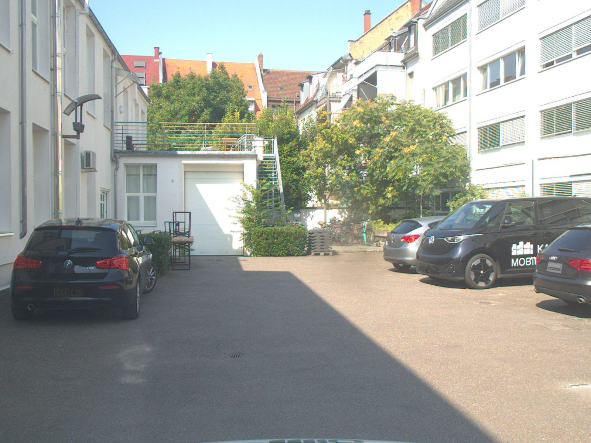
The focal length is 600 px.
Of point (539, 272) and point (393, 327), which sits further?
point (539, 272)

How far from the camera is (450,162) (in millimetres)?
28860

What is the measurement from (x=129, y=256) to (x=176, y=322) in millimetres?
1195

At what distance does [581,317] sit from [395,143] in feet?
72.4

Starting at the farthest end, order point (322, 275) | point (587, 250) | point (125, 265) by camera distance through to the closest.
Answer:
point (322, 275) > point (587, 250) > point (125, 265)

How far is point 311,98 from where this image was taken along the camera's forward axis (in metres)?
55.8

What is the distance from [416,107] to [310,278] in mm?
20129

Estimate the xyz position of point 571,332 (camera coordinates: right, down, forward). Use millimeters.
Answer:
(3775, 1448, 8218)

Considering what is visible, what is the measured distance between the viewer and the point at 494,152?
30449 millimetres

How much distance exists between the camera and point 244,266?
721 inches

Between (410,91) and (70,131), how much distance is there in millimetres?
27392

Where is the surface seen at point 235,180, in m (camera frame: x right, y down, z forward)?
(-2.51, -1.64, 24.99)

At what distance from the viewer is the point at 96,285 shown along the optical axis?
8.05 metres

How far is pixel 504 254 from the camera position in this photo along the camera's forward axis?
12993 mm

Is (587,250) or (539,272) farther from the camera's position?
(539,272)

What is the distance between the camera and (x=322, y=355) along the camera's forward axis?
6.81 m

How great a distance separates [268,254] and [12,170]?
11524mm

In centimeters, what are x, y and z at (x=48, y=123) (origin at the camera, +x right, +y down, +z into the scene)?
(-618, -232, 1479)

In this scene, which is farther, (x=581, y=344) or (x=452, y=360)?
(x=581, y=344)

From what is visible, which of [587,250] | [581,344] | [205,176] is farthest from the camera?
[205,176]

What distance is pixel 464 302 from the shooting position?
36.2 feet

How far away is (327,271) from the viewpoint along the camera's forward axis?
657 inches

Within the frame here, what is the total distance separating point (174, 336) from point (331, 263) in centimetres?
1233
